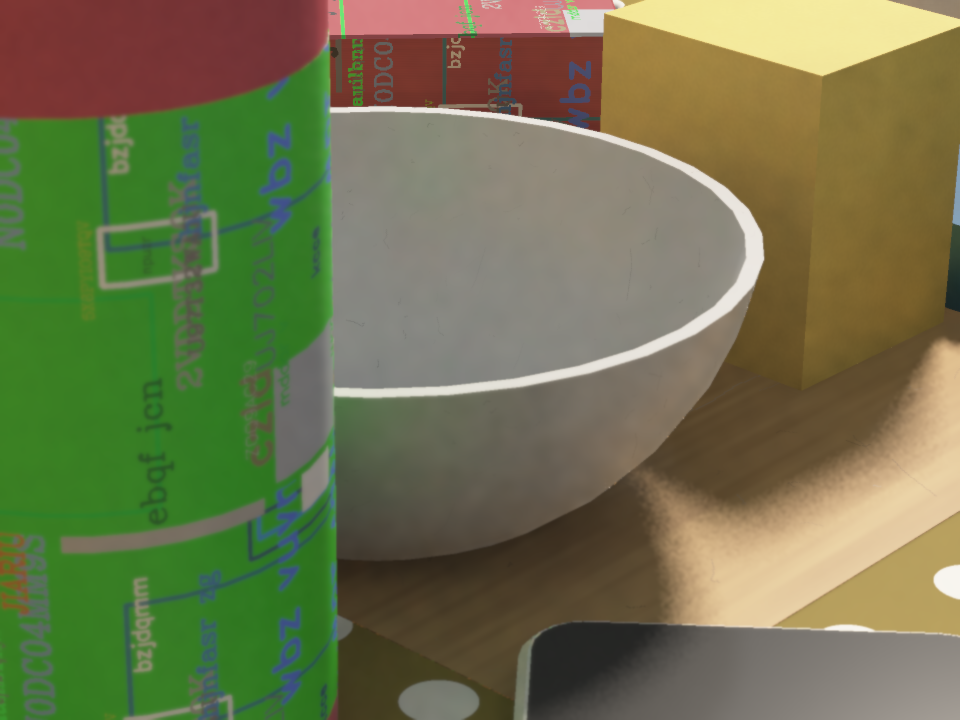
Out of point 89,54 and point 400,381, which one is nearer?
point 89,54

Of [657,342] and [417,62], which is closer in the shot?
[657,342]

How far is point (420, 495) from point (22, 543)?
9.0 cm

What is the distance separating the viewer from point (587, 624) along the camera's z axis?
1.384 feet

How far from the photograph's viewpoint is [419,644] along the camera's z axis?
43.2 cm

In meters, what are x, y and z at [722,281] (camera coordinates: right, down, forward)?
(0.043, -0.014, 0.472)

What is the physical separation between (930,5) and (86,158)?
1.207 feet

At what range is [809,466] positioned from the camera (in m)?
0.491

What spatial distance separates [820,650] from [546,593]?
0.053 metres

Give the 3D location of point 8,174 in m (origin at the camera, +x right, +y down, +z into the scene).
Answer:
(-0.057, -0.023, 0.323)

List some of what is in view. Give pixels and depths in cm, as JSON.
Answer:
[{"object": "block", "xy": [807, 157], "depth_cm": 50.2}]

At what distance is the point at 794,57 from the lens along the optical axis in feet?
1.653

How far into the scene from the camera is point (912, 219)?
1.745 feet

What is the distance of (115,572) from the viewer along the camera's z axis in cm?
34.6

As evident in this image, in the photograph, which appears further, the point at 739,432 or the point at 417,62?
the point at 417,62

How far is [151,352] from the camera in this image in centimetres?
33.5

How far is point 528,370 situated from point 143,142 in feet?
0.632

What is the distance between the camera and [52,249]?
32.6 cm
